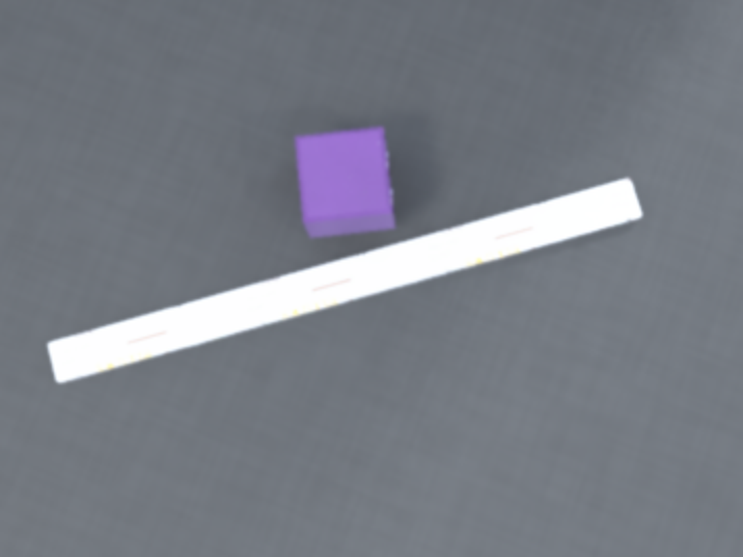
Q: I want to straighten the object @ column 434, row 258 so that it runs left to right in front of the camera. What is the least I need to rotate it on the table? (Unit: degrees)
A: roughly 16 degrees
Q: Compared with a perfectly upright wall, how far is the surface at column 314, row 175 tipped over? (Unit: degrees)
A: roughly 89 degrees
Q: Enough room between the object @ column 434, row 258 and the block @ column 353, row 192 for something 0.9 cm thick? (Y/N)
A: N
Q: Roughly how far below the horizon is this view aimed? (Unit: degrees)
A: roughly 81 degrees
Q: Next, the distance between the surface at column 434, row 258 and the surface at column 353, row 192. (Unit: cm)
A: roughly 3.5 cm
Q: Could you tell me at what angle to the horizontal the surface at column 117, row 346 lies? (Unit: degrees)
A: roughly 0 degrees
